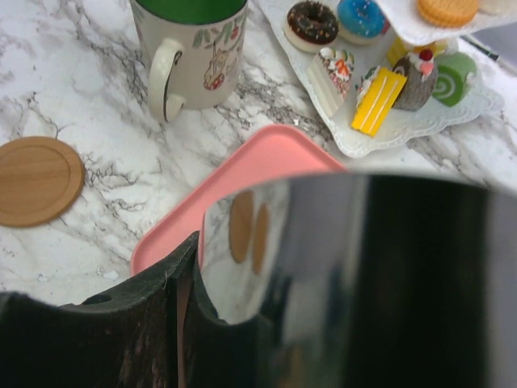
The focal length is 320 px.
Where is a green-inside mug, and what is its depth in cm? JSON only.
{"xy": [191, 38], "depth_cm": 25.7}
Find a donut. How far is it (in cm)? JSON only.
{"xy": [311, 23], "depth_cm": 38.0}
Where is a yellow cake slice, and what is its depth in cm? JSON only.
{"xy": [380, 90], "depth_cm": 34.9}
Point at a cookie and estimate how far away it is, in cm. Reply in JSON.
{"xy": [449, 16], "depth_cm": 25.0}
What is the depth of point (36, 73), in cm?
33.4
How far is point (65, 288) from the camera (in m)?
0.263
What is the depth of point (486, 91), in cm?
40.8
